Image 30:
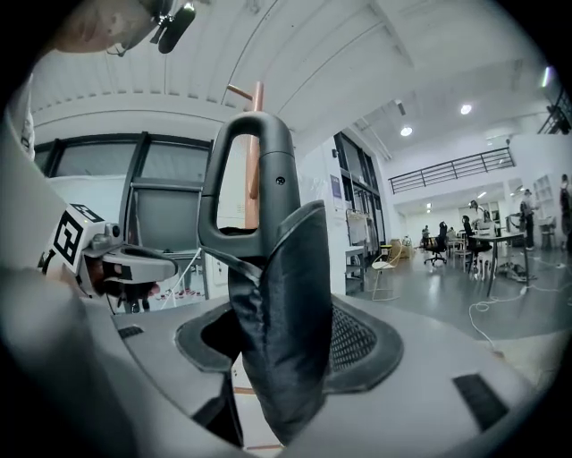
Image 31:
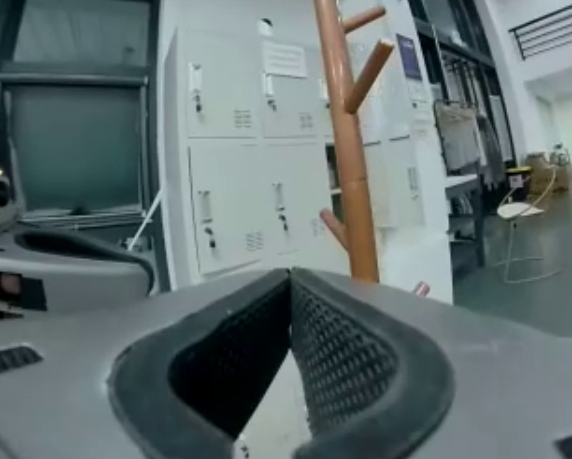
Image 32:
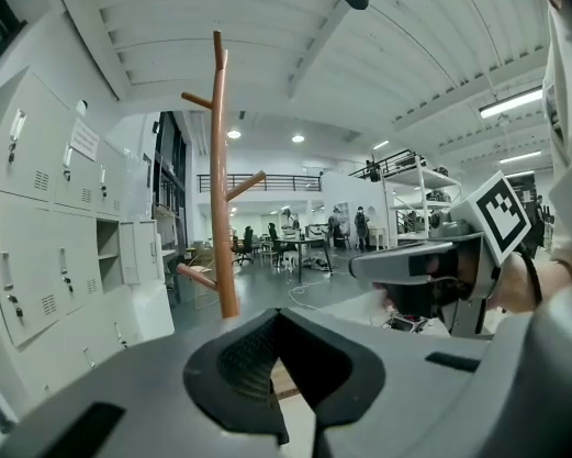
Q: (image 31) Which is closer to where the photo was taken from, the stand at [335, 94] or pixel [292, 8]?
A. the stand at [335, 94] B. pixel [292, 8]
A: A
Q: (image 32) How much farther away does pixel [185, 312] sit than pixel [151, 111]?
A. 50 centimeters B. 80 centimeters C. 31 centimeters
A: A
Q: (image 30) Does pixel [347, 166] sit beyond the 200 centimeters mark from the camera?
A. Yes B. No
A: A
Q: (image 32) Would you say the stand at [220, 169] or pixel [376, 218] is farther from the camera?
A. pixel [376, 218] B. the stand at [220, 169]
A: A
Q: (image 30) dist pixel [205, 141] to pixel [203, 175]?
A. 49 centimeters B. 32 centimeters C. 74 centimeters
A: A
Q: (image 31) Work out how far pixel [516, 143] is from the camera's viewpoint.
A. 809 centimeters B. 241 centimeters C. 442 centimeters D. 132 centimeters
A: C
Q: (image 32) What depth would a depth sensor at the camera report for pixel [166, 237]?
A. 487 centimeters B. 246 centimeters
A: B
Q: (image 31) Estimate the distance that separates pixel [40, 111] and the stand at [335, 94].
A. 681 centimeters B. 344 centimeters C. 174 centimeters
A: C
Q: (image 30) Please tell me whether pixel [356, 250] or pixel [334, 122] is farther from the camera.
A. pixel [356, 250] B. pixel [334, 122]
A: A
